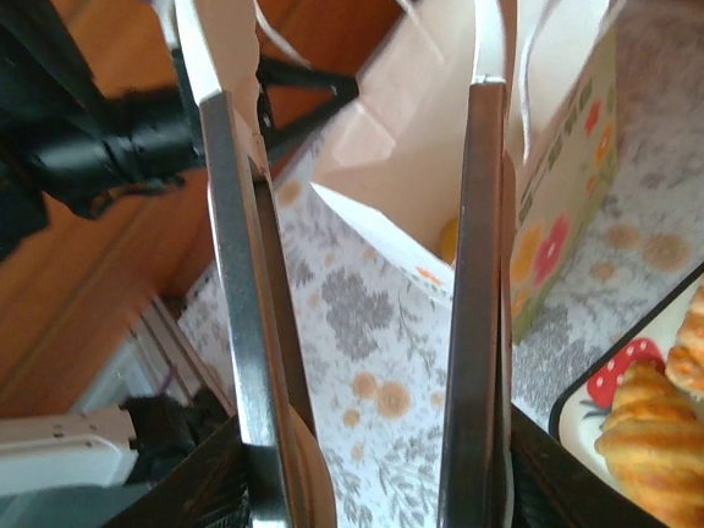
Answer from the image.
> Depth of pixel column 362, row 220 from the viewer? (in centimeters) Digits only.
30.3
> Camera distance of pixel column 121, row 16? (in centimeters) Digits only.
58.0
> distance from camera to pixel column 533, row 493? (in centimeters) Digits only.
7.4
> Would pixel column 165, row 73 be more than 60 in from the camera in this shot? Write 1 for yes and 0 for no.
0
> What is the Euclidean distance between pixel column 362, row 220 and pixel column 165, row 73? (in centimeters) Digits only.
48.3
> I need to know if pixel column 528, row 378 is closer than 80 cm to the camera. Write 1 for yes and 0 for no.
1
